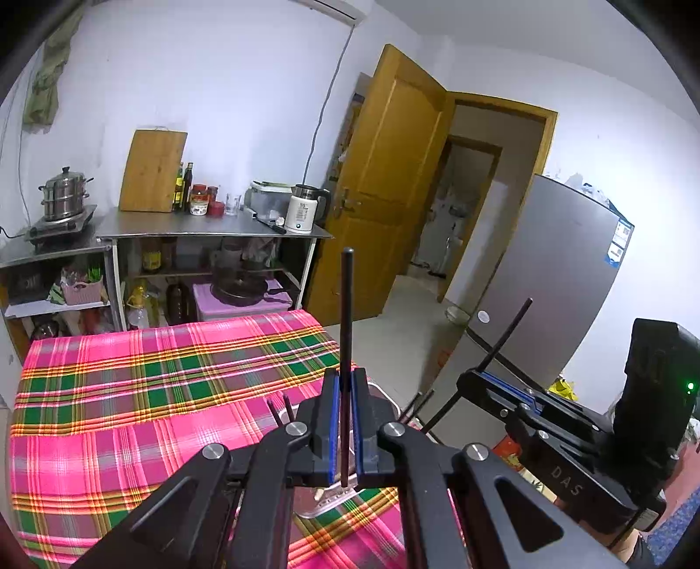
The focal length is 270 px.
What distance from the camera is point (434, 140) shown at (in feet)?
5.298

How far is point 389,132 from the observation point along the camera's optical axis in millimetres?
1373

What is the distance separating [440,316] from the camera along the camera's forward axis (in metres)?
2.805

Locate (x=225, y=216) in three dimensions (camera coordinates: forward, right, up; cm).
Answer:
(128.1, -65.1, 47.8)

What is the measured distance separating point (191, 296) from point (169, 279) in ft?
0.611

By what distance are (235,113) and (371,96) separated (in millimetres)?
770

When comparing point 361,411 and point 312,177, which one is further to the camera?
point 312,177

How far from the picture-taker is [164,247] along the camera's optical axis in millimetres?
1194

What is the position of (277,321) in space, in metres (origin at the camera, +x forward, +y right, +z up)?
(0.669, -0.178, -0.037)

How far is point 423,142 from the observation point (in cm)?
156.6

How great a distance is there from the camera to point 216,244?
1.410 metres

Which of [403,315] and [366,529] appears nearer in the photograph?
[366,529]

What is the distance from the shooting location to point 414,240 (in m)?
3.444

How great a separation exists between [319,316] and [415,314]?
1.188 metres

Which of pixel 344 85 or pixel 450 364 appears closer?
pixel 450 364

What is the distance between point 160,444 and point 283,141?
1.652m

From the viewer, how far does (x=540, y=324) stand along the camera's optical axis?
2.881 feet
